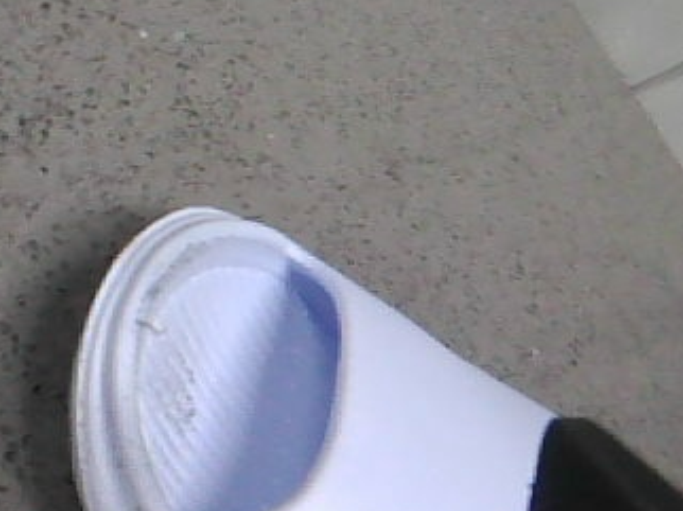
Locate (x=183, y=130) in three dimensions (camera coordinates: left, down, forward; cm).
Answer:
(4.1, -3.3, 26.9)

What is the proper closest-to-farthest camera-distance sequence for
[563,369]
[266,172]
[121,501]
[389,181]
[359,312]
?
[121,501] < [359,312] < [266,172] < [389,181] < [563,369]

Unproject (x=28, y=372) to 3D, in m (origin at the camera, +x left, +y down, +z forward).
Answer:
(0.063, 0.024, 0.210)

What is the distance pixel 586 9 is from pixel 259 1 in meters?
0.291

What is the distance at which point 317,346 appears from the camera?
0.803 ft

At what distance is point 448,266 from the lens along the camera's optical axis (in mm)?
359

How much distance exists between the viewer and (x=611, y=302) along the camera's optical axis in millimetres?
463

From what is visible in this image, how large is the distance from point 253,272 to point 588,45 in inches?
14.04

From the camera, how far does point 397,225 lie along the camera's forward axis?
341mm

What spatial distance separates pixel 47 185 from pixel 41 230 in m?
0.011

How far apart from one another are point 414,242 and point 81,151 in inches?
5.45

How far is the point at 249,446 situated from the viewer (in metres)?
0.222

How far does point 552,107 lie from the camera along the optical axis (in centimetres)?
48.1

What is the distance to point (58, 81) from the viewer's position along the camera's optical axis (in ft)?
0.782

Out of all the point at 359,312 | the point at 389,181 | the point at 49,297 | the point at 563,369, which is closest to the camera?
the point at 49,297

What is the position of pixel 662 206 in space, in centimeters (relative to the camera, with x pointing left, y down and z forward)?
(-16.6, -2.6, 55.9)

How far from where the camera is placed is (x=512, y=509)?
0.239 m

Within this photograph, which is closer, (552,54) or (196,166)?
(196,166)

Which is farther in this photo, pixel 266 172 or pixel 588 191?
pixel 588 191

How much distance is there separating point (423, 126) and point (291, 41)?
7.1 cm

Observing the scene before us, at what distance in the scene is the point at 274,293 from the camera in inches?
9.87

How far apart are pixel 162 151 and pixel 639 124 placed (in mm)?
377

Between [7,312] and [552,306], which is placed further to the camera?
[552,306]
